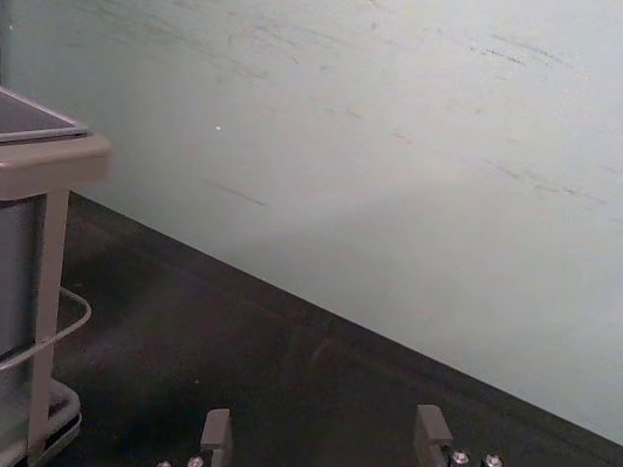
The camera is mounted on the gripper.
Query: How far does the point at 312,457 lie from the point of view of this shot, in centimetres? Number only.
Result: 45.2
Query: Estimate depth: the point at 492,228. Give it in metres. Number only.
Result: 0.669
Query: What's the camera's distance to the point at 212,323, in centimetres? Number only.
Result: 54.9
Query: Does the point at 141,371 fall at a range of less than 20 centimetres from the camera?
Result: no
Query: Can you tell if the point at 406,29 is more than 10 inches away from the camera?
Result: yes
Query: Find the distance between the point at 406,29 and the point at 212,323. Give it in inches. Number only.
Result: 17.9
